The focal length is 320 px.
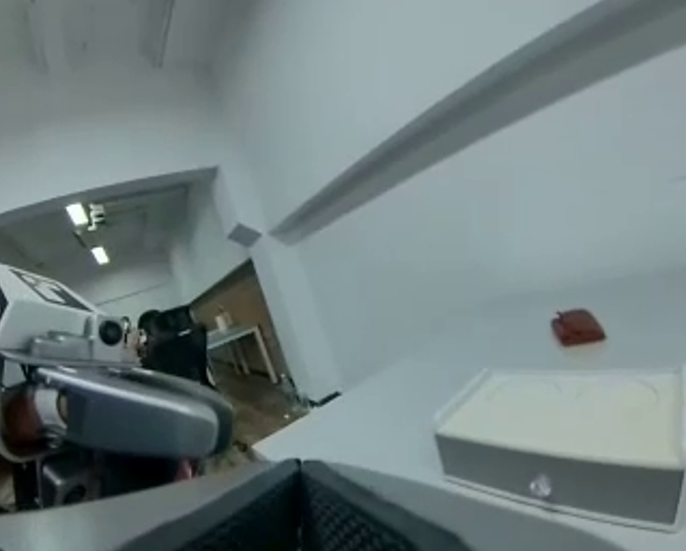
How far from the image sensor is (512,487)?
0.268 m

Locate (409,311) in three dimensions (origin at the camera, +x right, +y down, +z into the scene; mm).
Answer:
(336, 176, 1620)

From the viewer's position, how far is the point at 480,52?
0.915 metres

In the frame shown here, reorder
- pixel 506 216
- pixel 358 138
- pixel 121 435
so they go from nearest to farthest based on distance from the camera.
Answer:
pixel 121 435, pixel 506 216, pixel 358 138

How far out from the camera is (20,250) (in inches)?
120.21

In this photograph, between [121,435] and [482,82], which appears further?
[482,82]

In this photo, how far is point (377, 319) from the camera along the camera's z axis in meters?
1.819

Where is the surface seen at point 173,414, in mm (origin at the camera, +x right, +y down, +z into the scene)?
(-71, 59, 119)

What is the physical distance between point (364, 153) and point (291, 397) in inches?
83.74

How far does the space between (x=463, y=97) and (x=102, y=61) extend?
2.424 m

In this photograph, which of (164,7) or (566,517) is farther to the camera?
(164,7)

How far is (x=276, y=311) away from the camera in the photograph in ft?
7.864

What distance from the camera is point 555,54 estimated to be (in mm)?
838

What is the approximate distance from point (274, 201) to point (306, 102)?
2.342 ft

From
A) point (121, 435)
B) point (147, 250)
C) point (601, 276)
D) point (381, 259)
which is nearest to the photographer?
point (121, 435)

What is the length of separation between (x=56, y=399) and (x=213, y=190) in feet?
8.359

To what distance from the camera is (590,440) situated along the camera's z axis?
22.3cm

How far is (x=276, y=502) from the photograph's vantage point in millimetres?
87

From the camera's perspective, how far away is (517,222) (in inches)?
43.43

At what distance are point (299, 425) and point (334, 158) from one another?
1.293 metres

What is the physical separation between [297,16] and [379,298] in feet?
5.068

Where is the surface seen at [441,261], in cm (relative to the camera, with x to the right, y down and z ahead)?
(42.8, -6.2, 139.4)

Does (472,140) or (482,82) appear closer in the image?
(482,82)
